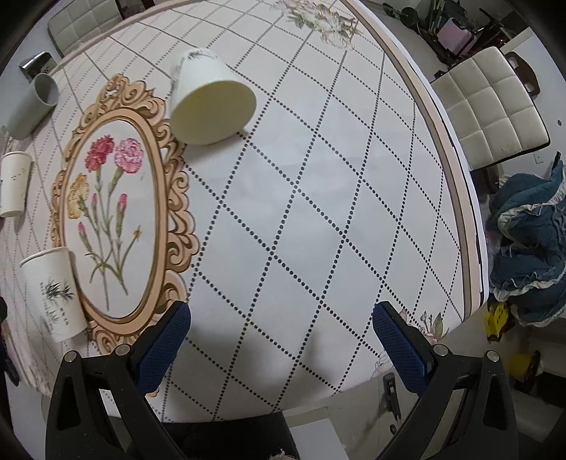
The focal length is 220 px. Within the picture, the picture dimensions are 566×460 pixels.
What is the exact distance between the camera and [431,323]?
0.666 ft

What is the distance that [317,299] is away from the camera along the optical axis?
0.19m

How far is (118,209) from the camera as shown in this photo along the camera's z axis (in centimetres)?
17.0

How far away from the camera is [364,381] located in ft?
0.63

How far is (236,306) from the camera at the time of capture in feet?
0.59

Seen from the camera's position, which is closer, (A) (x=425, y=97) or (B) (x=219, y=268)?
(B) (x=219, y=268)

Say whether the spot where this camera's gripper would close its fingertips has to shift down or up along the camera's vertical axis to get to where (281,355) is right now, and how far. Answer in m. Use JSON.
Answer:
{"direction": "down", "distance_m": 0.070}

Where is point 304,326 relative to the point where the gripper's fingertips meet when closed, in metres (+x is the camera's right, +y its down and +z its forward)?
(0.020, 0.042, 0.057)

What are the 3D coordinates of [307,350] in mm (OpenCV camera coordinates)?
(24, 103, 186)

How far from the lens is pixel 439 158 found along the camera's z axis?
0.21 metres

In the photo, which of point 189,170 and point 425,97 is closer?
point 189,170

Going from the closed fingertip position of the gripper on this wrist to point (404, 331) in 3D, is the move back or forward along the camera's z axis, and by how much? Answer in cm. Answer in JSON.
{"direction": "back", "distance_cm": 5.0}

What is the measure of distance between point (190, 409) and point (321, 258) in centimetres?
21.5

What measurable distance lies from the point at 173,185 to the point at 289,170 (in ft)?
0.35

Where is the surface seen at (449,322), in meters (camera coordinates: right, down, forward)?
(0.219, 0.107, 0.207)

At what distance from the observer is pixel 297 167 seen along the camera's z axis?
19.2cm

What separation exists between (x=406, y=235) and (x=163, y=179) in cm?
24.9

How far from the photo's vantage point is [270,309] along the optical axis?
0.603ft

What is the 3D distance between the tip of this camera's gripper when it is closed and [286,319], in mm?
65

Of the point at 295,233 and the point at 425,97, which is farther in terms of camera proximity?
the point at 425,97

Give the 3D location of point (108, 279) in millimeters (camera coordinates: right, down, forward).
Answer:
(-174, 39, 166)

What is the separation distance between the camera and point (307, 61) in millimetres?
200

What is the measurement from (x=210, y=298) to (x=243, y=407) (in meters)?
0.12

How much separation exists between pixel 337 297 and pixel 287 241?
0.226 feet

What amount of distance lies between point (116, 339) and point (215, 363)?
0.372ft
